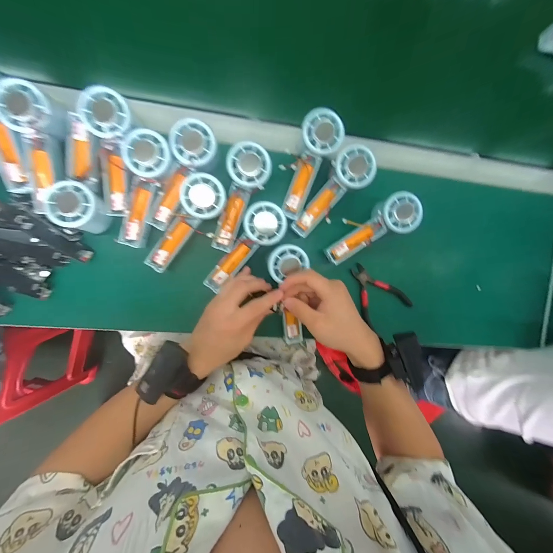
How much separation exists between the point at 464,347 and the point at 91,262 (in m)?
0.707

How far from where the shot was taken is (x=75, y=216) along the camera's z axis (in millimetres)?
326

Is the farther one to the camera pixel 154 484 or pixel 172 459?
pixel 172 459

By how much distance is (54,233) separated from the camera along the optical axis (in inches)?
14.21

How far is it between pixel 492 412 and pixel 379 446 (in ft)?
1.003

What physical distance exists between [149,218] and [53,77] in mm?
771

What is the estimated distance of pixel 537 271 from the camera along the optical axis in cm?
51.2

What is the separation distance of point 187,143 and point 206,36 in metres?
0.793

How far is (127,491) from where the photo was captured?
0.778ft

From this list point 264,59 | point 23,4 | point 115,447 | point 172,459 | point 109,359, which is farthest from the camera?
point 109,359

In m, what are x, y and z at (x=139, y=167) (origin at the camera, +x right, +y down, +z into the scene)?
(-0.174, -0.139, 0.333)

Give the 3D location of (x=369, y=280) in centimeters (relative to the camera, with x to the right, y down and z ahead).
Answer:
(15.7, 0.7, 44.1)

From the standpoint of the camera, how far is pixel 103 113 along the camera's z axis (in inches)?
12.64

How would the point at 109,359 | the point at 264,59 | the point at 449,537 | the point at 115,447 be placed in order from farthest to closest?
the point at 109,359
the point at 264,59
the point at 115,447
the point at 449,537

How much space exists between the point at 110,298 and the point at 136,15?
89.4 centimetres

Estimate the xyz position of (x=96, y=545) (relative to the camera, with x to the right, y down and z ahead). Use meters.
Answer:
(-0.137, 0.205, 0.199)

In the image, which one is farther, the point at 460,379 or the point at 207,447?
the point at 460,379

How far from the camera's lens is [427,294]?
58.8 centimetres

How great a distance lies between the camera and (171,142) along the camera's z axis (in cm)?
33.8

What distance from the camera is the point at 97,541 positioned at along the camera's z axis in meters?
0.202

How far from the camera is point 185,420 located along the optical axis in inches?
12.73

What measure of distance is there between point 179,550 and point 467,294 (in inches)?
24.09

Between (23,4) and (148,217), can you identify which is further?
(23,4)
